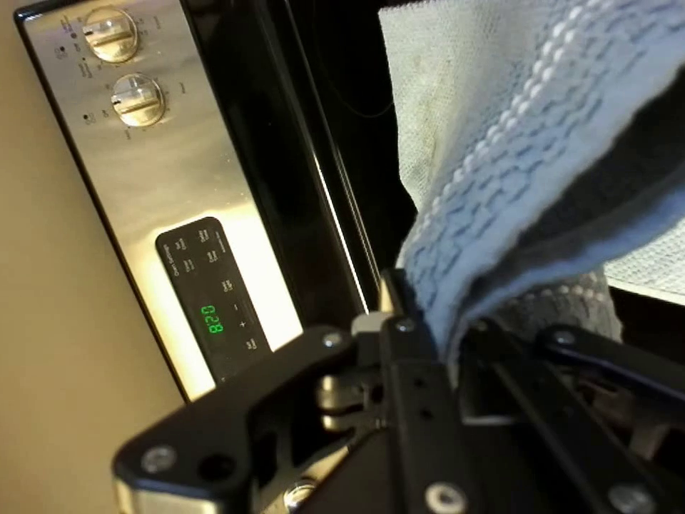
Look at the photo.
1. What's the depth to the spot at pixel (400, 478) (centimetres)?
Approximately 8 cm.
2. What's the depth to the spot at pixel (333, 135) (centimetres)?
Approximately 65 cm.
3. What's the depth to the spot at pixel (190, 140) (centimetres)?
Approximately 56 cm.
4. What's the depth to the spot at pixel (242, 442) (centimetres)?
Approximately 9 cm.
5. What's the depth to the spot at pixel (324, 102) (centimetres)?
Approximately 63 cm.
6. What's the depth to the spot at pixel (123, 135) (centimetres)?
Approximately 54 cm.
